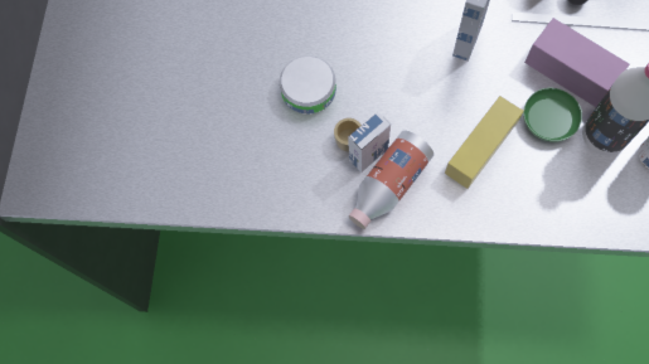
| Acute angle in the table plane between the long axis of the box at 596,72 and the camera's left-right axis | 38° |
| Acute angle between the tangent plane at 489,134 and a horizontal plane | 0° |
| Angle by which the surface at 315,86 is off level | 0° |
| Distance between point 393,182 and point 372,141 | 0.064 metres |
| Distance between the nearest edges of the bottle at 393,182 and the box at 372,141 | 0.006 metres |
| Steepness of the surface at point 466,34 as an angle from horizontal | 90° |
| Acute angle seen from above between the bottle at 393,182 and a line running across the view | 53° |
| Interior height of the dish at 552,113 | 0.016 metres |
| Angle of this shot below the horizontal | 70° |
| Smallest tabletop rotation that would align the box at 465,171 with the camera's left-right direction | 52° |
